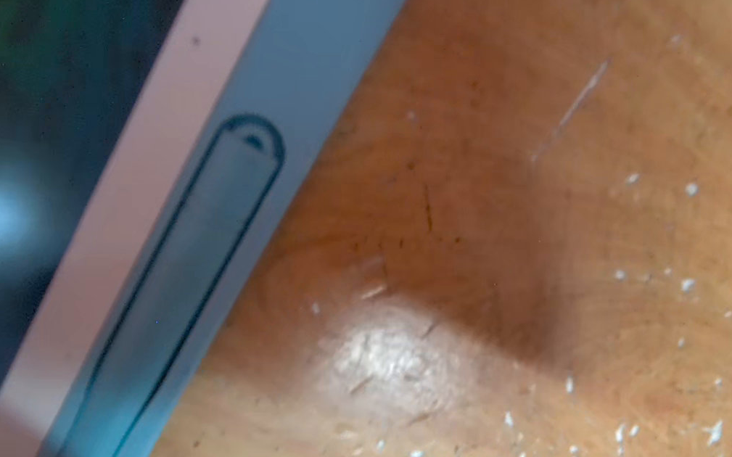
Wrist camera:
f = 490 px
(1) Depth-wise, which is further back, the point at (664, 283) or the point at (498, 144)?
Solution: the point at (664, 283)
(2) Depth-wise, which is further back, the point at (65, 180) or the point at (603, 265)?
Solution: the point at (603, 265)
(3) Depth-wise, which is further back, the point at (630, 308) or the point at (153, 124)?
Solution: the point at (630, 308)
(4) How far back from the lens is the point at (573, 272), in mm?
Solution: 101mm
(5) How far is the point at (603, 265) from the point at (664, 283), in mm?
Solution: 19mm
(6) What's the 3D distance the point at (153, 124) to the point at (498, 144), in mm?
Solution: 56mm
